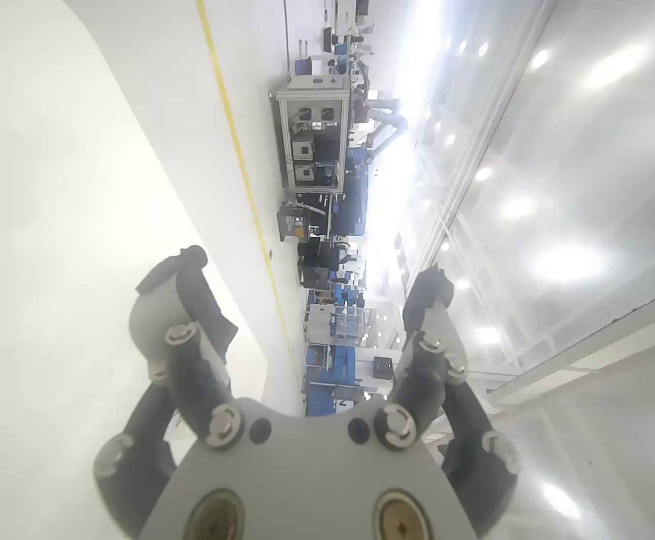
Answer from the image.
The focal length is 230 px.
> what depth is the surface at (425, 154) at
It's 5.53 m away.
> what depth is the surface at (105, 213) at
It's 0.25 m away.
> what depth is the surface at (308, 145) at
It's 3.13 m away.
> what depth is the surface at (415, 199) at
It's 5.72 m away.
